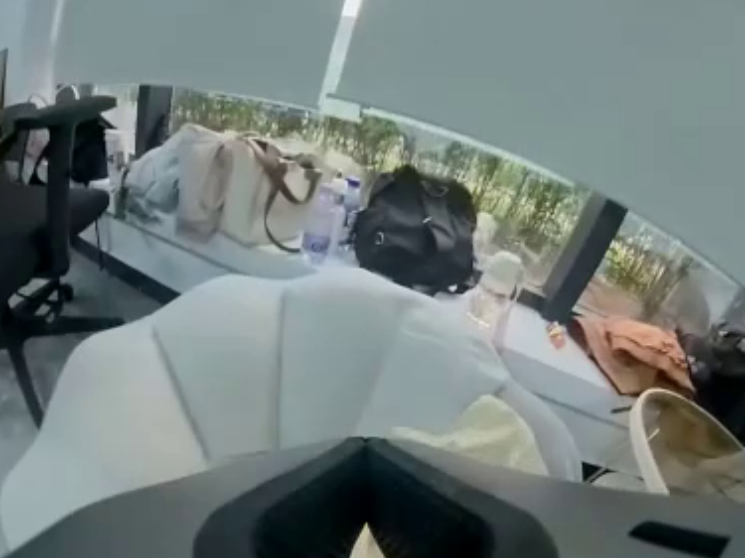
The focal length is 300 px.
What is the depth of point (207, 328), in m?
0.478
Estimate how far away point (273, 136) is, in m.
1.153
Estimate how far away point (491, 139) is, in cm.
63.8
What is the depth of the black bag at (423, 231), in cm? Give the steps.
Actual size ≈ 31.5 cm
Opposite edges: (361, 210), (474, 248)
Size in the image = √((474 − 361)² + (248 − 210)²) = 119 px
Depth = focal length × actual size / size in the image = 300 × 31.5 / 119 = 79.4 cm
